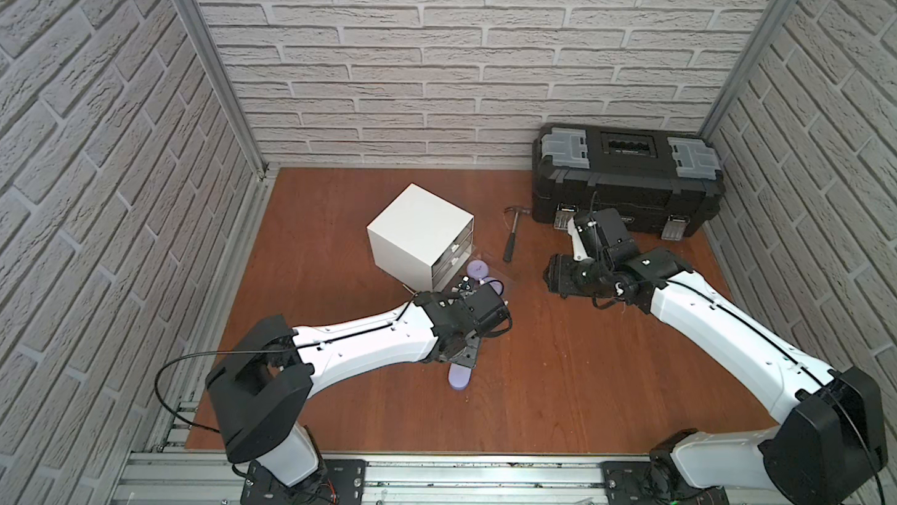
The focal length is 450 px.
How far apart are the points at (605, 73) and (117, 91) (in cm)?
96.7
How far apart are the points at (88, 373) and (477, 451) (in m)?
0.64
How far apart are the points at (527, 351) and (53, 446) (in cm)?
76.5
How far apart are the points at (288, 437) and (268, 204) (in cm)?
78.9
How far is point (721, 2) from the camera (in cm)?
91.1
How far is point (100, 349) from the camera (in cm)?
70.2
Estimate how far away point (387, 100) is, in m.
1.10
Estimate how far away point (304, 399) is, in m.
0.43
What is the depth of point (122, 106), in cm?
73.9
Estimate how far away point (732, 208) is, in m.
1.07
